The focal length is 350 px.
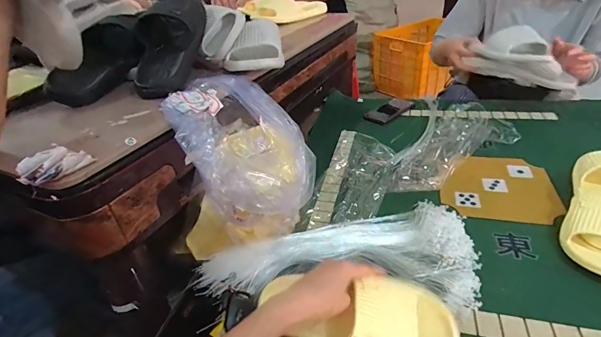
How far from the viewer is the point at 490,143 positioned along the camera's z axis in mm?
863

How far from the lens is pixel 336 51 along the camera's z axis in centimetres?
98.5

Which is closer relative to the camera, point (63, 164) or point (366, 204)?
point (63, 164)

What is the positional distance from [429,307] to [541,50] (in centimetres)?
70.1

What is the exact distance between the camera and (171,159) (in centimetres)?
48.5

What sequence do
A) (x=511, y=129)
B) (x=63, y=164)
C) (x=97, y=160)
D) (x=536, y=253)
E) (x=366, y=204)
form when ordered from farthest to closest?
1. (x=511, y=129)
2. (x=366, y=204)
3. (x=536, y=253)
4. (x=97, y=160)
5. (x=63, y=164)

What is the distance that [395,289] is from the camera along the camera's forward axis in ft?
1.411

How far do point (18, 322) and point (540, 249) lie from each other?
850 millimetres

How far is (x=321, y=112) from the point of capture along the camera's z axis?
1087 mm

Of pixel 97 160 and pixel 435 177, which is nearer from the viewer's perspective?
pixel 97 160

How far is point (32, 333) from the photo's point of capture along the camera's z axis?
0.556 m

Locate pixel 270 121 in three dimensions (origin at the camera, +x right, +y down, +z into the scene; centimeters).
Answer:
(-5.2, -8.1, 59.6)

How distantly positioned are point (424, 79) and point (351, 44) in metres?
1.589

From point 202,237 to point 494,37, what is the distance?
31.96 inches

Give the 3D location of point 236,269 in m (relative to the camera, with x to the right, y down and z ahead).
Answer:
(-0.101, 0.159, 0.544)

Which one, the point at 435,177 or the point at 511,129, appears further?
the point at 511,129

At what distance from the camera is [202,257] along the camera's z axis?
1.892ft

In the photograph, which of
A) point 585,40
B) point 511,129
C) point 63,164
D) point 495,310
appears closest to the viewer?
point 63,164

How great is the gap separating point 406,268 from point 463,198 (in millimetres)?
234

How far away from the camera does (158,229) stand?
50.3 centimetres

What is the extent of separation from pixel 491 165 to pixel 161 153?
688mm

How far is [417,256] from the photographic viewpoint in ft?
1.847

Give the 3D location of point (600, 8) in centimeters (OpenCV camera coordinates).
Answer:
(91.7, -49.1, 106.3)
